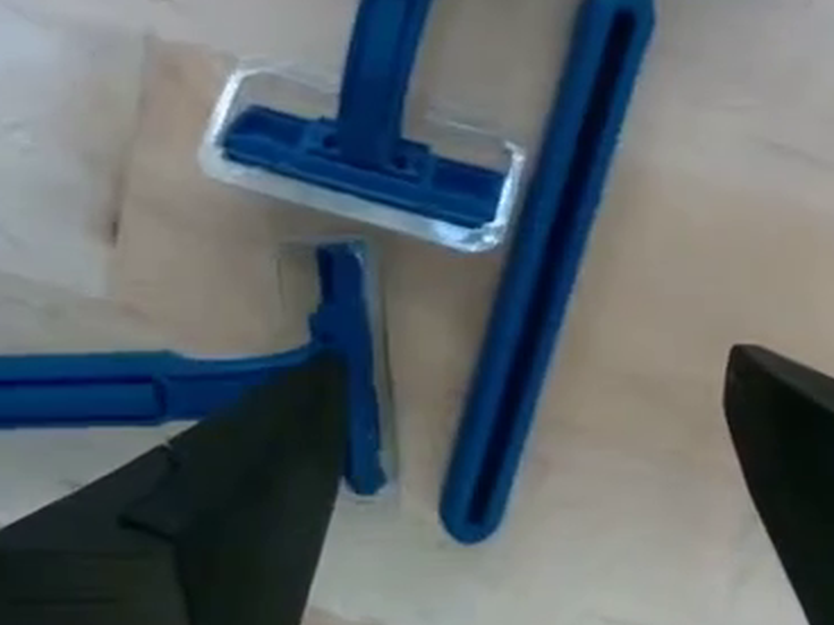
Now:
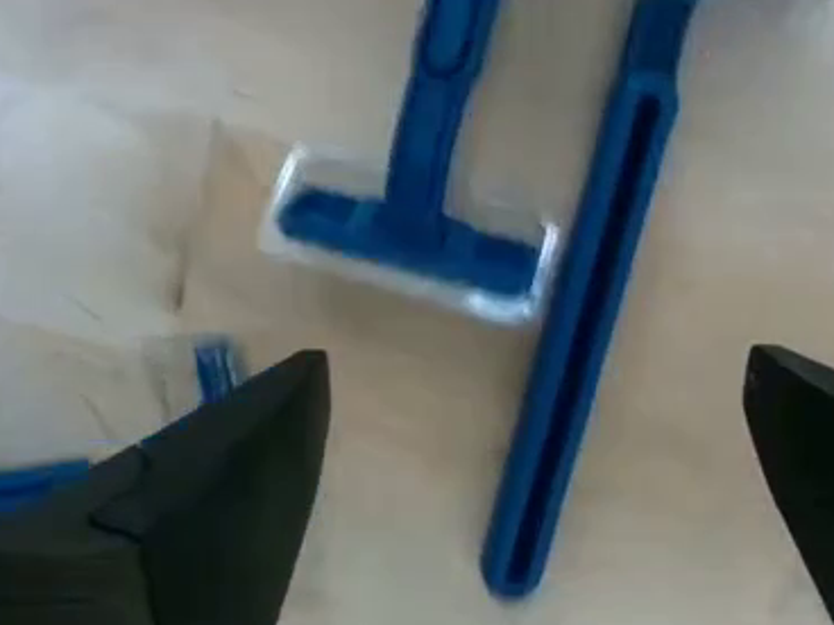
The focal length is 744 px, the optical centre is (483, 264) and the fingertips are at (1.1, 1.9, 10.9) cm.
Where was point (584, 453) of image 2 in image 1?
[546, 393]
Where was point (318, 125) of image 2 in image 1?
[260, 38]
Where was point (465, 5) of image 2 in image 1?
out of view
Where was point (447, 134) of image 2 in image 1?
[405, 50]
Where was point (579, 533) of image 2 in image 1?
[538, 472]
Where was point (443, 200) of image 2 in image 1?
[400, 122]
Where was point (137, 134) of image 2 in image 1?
[61, 48]
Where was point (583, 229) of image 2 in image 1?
[551, 157]
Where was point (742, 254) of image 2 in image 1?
[714, 182]
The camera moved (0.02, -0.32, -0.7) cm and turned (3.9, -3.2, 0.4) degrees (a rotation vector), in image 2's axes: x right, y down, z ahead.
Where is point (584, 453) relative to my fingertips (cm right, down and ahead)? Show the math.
In image 1: (546, 393)
Lens distortion: small
With the camera's turn undone = (546, 393) rotated by (-3.9, 3.2, -0.4) degrees = (590, 446)
Disparity in y = 446 - 453 = -7 px, too small to triangulate
Depth by eye: about 12.3 cm
Right of the camera = (x - centre x) * depth / focal length = (584 - 483) * 12.3 / 744 = 1.7 cm
Down from the camera = (y - centre y) * depth / focal length = (453 - 264) * 12.3 / 744 = 3.1 cm
From the fingertips = (right, down, depth) - fingertips = (1.7, 3.1, 12.3) - (1.1, 1.9, 10.9) = (0.6, 1.2, 1.4) cm
Would closing now pinch that exact spot? maybe
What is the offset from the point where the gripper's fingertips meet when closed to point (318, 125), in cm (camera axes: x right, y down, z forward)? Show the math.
In image 1: (260, 38)
Lens distortion: small
With the camera's turn undone = (260, 38) rotated by (-3.9, 3.2, -0.4) degrees = (307, 97)
Disparity in y = 97 - 125 = -28 px
Pixels from centre = 97 - 264 = -167 px
Depth = (focal length * move down - pixels from centre * move ahead) / disparity = (744 * (-0.32) - (-167) * (-0.7)) / (-28) = (-238.08 - 116.9) / (-28) = -354.98 / (-28) = 12.7 cm
Right of the camera = (x - centre x) * depth / focal length = (318 - 483) * 12.7 / 744 = -2.8 cm
Down from the camera = (y - centre y) * depth / focal length = (125 - 264) * 12.7 / 744 = -2.4 cm
From the fingertips = (right, down, depth) - fingertips = (-2.8, -2.4, 12.7) - (1.1, 1.9, 10.9) = (-3.9, -4.3, 1.8) cm
Would closing now pinch that exact spot? no
